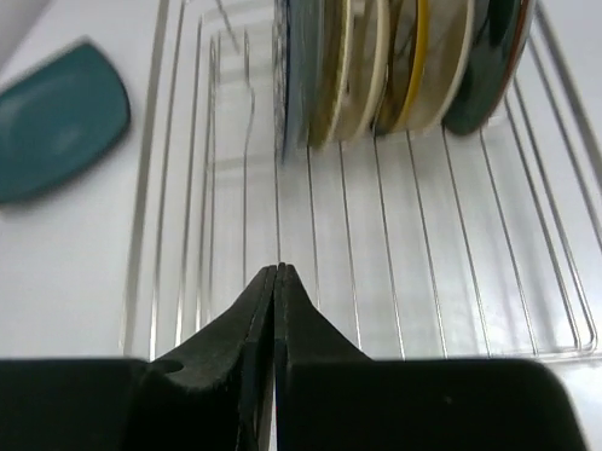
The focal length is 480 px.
1. Pretend the robot grabs the cream plate at (356, 32) and brings it to the dark teal round plate at (498, 21). Does the gripper carry it left or right in the frame?
Right
2. Is the gold-brown plate at (400, 38) currently to the left of your hand? (Y/N)
N
3. Looking at this photo, which direction (right or left) should the gripper shift to avoid the yellowish plate at (446, 32)?
Left
4. Would the gripper's fingertips be past the gold-brown plate at (400, 38) after a 500 mm push forward? (Y/N)
Y
